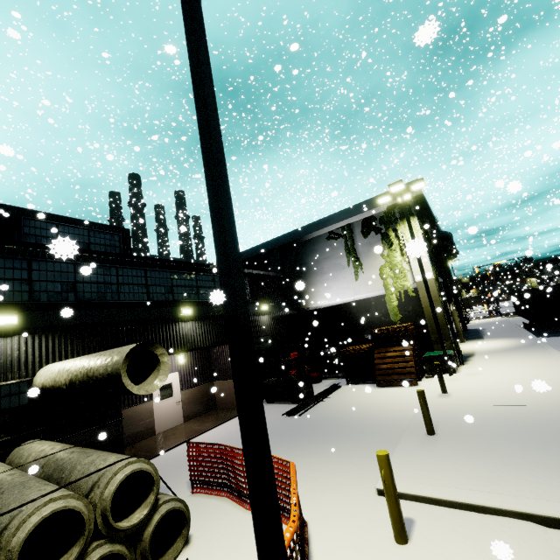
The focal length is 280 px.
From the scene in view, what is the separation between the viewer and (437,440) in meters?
7.27

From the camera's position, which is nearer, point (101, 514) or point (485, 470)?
point (101, 514)

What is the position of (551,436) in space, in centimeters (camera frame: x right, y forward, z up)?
(631, 651, -363)

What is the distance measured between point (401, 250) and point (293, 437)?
12699 mm

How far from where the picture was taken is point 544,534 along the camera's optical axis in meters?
4.17

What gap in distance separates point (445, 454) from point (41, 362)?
37.7 ft

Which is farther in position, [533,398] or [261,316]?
[261,316]

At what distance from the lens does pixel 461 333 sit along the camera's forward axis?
76.4 feet

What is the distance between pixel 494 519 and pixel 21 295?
12754mm

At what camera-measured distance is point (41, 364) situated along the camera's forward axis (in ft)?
28.2

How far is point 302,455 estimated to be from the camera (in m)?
8.16

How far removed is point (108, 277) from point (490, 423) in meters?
13.5

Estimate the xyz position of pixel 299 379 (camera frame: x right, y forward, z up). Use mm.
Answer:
(1000, 14219, -5043)

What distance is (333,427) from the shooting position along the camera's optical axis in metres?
9.93

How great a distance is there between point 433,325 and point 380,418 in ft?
26.3

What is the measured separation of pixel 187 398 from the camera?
1442cm

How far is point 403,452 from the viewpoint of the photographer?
274 inches

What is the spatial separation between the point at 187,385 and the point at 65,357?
6.63 m

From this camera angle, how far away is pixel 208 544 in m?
5.18

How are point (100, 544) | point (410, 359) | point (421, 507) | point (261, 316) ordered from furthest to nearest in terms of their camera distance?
1. point (261, 316)
2. point (410, 359)
3. point (421, 507)
4. point (100, 544)

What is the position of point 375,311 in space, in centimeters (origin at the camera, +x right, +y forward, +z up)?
(752, 2198, -244)

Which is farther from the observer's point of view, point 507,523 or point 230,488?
point 230,488

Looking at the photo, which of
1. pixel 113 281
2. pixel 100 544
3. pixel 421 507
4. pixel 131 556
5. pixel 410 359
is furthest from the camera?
pixel 410 359
